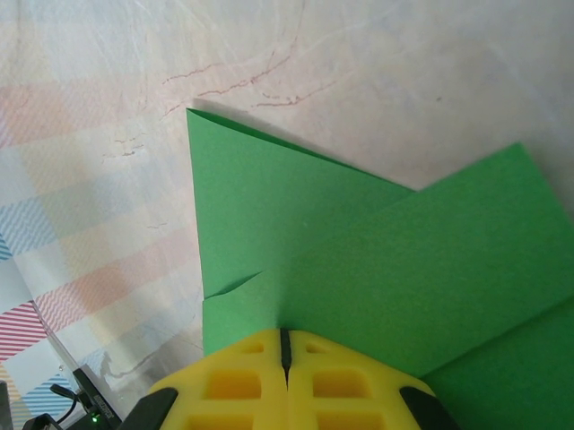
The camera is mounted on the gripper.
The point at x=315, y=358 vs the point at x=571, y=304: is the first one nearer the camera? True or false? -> False.
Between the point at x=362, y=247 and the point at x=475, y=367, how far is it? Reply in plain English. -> Measured point to point, the point at x=475, y=367 and the point at x=362, y=247 are 1.1 in apart.
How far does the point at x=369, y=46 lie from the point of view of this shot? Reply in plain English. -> The estimated depth of the point at x=369, y=46 from the camera is 2.0 in.
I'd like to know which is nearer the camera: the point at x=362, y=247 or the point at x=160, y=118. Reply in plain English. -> The nearer to the camera, of the point at x=362, y=247 and the point at x=160, y=118, is the point at x=362, y=247.
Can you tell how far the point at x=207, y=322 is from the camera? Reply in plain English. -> Relative to the camera, the point at x=207, y=322 sits at a depth of 4.7 in.
